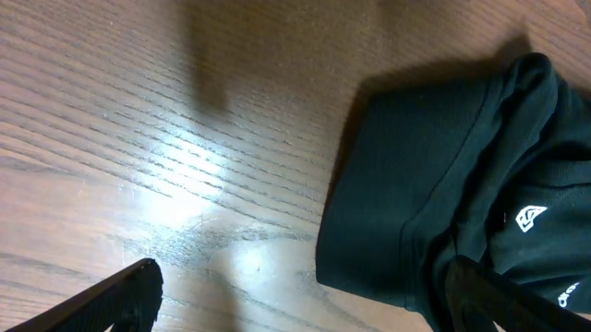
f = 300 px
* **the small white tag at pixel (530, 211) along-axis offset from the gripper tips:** 8.8 centimeters.
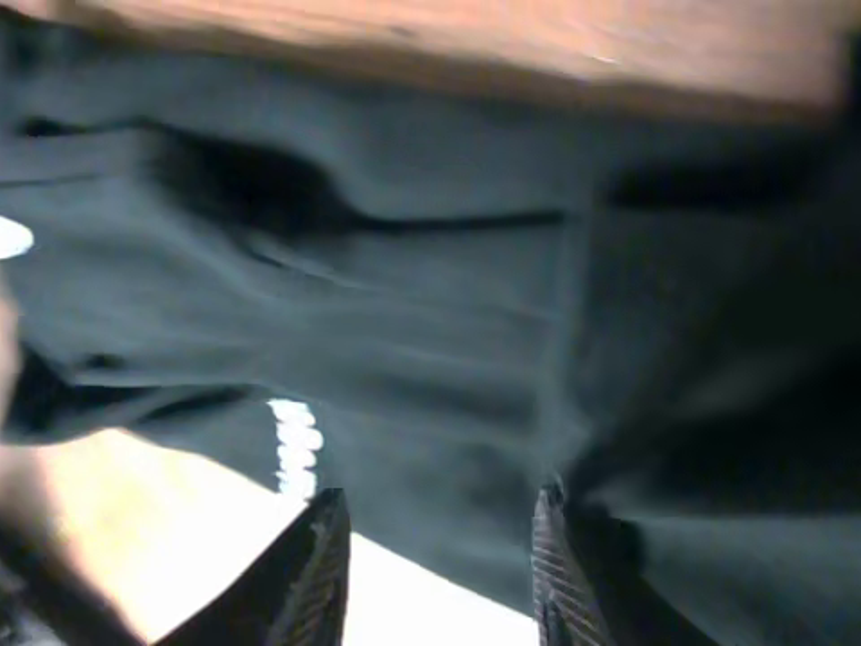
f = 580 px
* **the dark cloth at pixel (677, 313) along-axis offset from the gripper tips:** 4.1 centimeters.
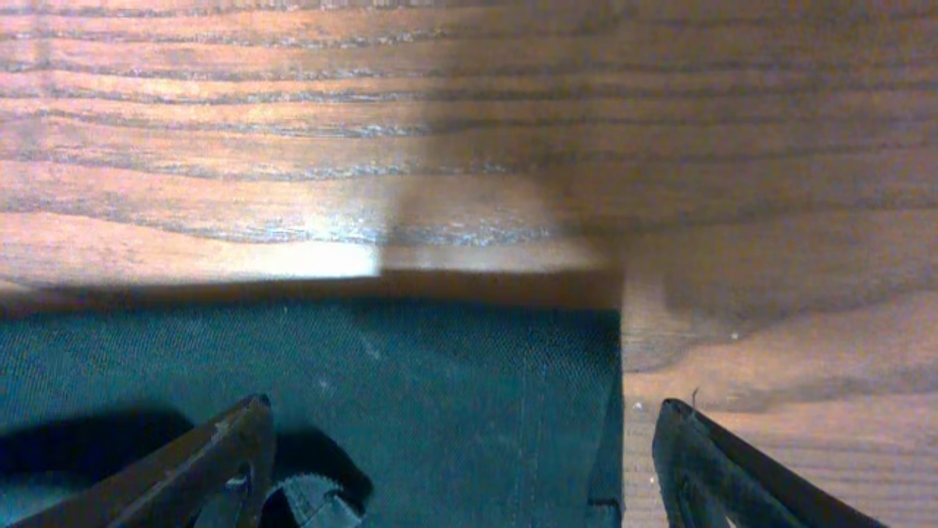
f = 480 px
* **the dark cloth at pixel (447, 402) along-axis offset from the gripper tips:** 3.0 centimeters.
